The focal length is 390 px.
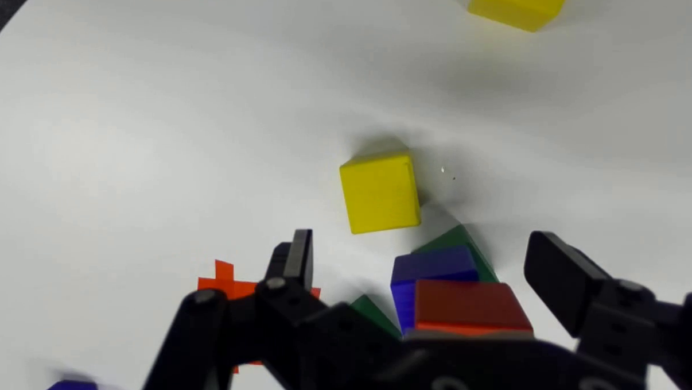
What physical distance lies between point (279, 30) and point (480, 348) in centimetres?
29.0

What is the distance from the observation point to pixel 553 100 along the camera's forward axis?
28.5 centimetres

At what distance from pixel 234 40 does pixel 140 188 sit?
0.161 m

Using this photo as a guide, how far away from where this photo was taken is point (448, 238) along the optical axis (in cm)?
30.1

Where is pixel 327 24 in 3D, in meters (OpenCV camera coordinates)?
(-0.014, -0.132, 0.302)

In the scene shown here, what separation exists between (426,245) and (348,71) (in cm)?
15.2

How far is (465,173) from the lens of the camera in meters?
0.306

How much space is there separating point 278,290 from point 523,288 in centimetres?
26.5

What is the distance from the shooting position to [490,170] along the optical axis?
0.991 feet

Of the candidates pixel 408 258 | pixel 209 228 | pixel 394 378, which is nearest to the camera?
pixel 394 378

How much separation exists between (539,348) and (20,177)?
46.9 centimetres

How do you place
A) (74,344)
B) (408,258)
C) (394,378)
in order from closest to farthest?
(394,378), (408,258), (74,344)

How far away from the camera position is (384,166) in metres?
0.266

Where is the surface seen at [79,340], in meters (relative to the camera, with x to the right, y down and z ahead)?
(-0.279, 0.153, 0.408)

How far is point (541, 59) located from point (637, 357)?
250 millimetres

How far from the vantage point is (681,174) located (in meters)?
0.280

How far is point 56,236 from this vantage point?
0.387 metres

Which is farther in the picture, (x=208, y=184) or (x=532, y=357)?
(x=208, y=184)

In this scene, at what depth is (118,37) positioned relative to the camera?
0.334 meters

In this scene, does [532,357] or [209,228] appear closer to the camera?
[532,357]

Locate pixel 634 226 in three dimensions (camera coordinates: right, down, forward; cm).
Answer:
(21.2, 2.3, 29.2)

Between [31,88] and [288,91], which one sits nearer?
[288,91]

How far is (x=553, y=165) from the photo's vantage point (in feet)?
0.963
